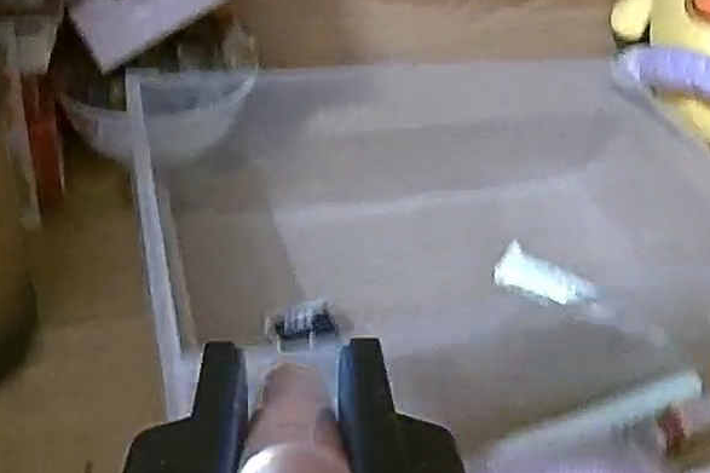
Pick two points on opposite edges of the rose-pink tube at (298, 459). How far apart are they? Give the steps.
Actual size ≈ 1.3 cm
Edge pixels: (242, 459), (347, 459)
Size in pixels = 347 − 242 = 105 px
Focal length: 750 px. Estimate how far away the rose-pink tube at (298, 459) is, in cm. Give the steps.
Depth = focal length × actual size ÷ size in pixels = 750 × 1.3 ÷ 105 = 9.3 cm
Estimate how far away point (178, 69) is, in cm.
35.2
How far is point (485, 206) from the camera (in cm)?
38.8
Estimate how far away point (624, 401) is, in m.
0.270
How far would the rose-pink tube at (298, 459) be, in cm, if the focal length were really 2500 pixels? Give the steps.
Depth = focal length × actual size ÷ size in pixels = 2500 × 1.3 ÷ 105 = 31.0 cm
